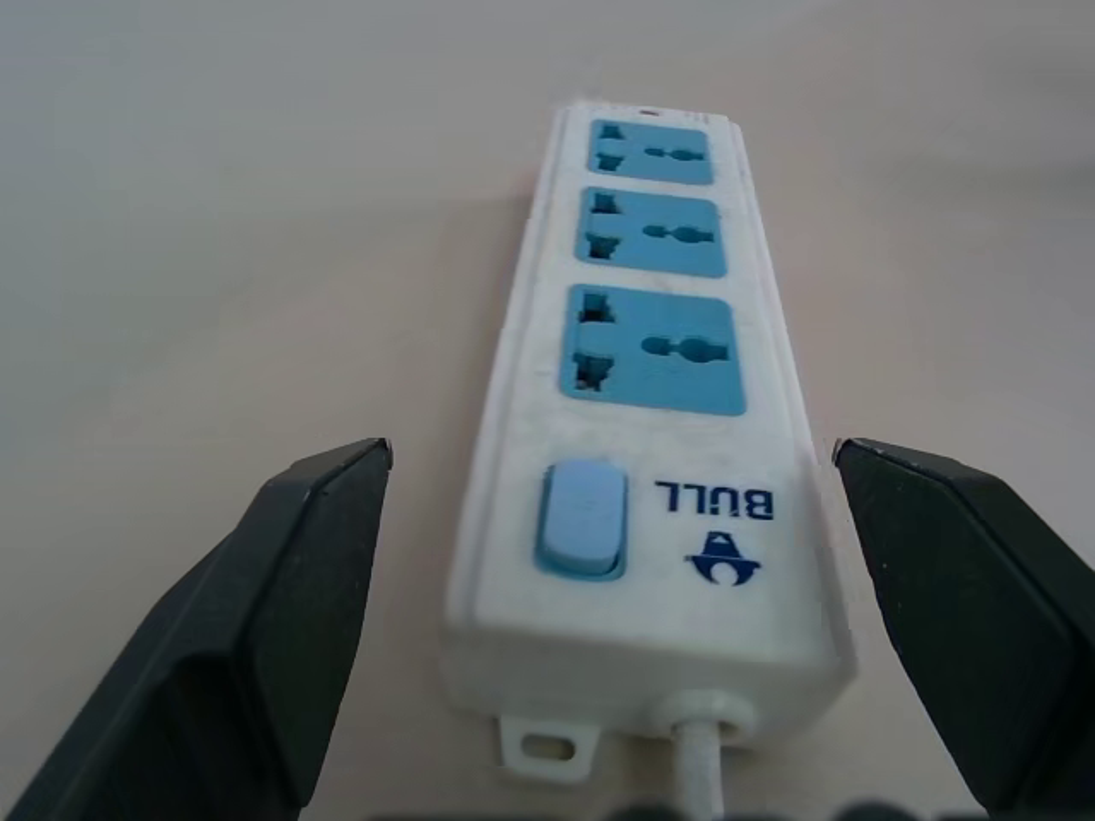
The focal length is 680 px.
> Which is narrower in reality: the power strip or the blue switch?
The blue switch
> Toward the blue switch at pixel (584, 505), how far does the power strip at pixel (644, 582) need to go in each camera direction: left/right, up/down, forward/back? (in centimeters) Roughly is fine.
Left 1 cm, up 1 cm, forward 1 cm
